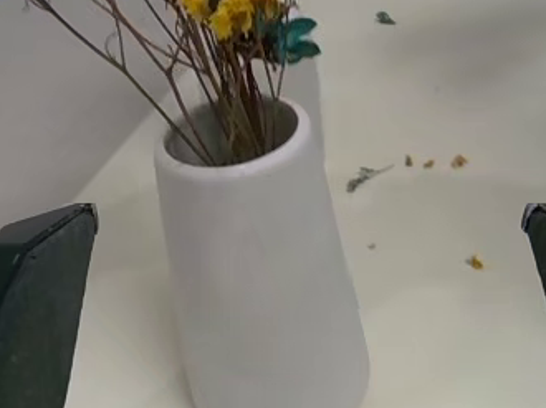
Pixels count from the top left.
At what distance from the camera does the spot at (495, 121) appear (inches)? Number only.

17.9

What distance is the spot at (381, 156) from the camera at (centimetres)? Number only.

44.0

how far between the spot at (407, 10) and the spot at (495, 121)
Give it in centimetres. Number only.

22.3

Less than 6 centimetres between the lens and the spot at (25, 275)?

No

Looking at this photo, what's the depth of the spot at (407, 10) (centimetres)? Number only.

63.3

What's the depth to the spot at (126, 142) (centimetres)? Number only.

50.2

